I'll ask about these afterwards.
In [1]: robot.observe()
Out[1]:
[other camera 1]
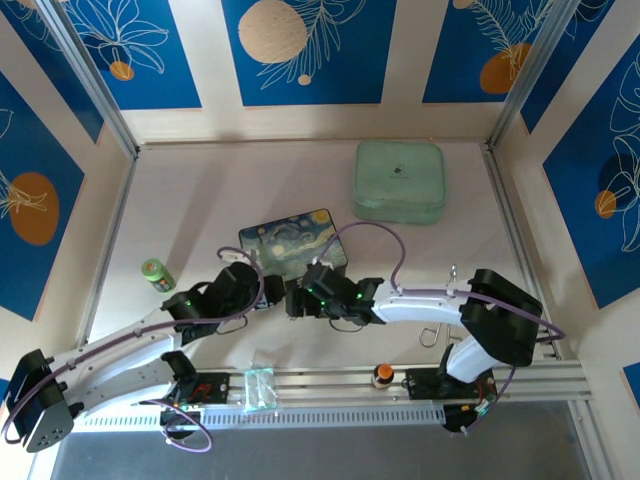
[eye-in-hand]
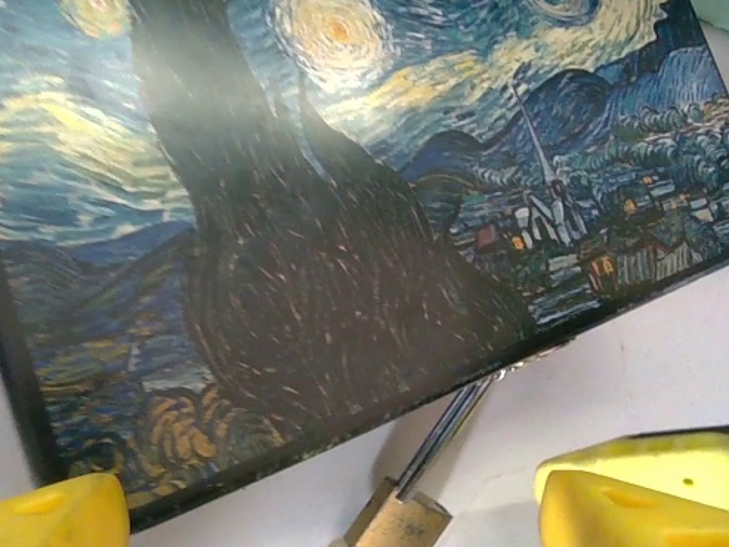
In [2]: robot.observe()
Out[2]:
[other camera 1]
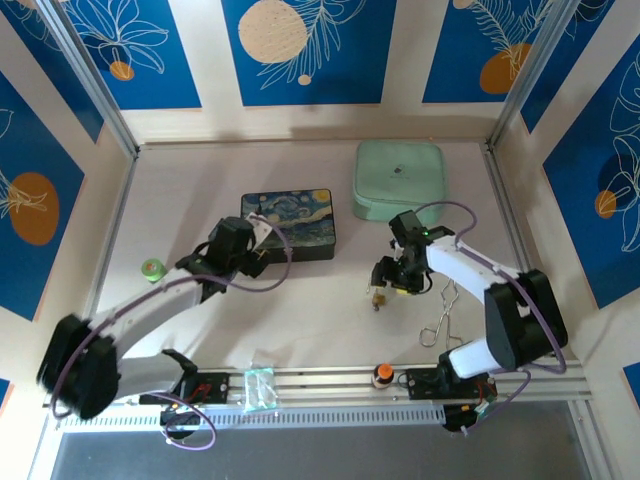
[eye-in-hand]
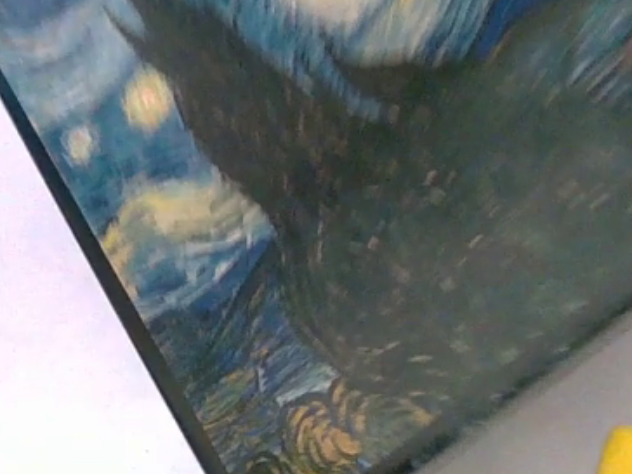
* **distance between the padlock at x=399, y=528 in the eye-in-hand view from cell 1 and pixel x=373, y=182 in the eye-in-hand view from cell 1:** 4.9 in.
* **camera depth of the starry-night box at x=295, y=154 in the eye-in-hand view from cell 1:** 5.2 in.
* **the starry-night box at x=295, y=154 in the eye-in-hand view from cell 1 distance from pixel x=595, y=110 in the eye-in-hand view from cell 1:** 4.0 in.
